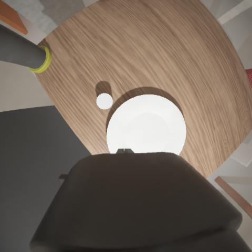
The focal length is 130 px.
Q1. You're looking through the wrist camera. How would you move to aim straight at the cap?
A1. 3.6 centimetres left and 5.6 centimetres up, roughly.

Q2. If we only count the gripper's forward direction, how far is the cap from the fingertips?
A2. 19.0 centimetres more.

